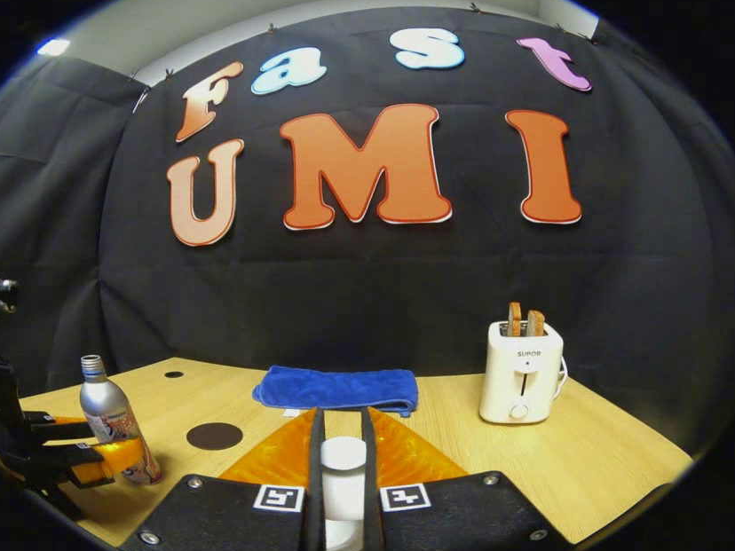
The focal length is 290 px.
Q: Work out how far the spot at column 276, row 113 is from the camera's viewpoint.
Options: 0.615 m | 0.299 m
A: 0.615 m
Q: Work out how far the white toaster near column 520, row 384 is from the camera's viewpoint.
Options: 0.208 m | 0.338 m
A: 0.338 m
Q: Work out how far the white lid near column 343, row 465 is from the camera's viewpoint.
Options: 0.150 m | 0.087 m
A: 0.087 m
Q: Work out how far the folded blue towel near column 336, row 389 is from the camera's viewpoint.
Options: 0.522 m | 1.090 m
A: 0.522 m
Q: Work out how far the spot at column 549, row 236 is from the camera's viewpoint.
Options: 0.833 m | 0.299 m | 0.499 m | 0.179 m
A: 0.499 m
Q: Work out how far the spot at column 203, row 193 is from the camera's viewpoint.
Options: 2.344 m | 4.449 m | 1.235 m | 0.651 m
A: 0.651 m
